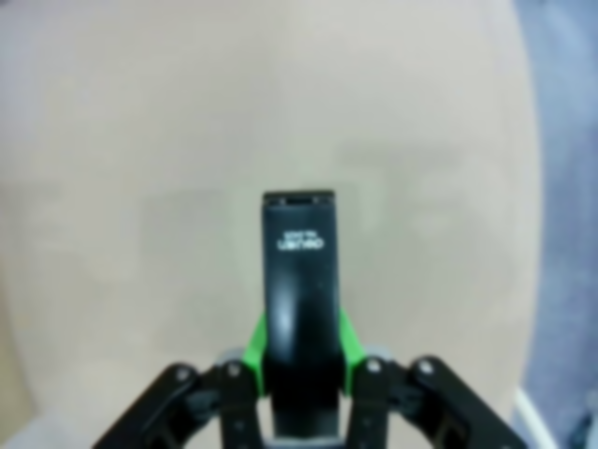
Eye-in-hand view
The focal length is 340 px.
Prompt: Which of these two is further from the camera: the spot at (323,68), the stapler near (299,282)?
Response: The spot at (323,68), it's more distant.

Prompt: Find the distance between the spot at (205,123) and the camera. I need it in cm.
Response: I'd estimate 22.0cm.

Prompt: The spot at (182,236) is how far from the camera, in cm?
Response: Close to 22.9cm.

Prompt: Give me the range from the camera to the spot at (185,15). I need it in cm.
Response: The spot at (185,15) sits about 21.1cm away.

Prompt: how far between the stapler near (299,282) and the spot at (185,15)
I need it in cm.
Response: Roughly 22.0cm in a straight line.

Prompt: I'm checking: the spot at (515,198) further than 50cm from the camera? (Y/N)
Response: N

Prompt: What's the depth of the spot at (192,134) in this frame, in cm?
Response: Maybe 22.1cm.

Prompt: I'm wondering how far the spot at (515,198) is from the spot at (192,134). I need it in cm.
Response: 24.3cm

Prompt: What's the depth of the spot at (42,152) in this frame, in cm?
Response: About 22.3cm from the camera.

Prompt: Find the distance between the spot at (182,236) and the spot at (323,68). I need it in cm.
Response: Approximately 15.2cm.

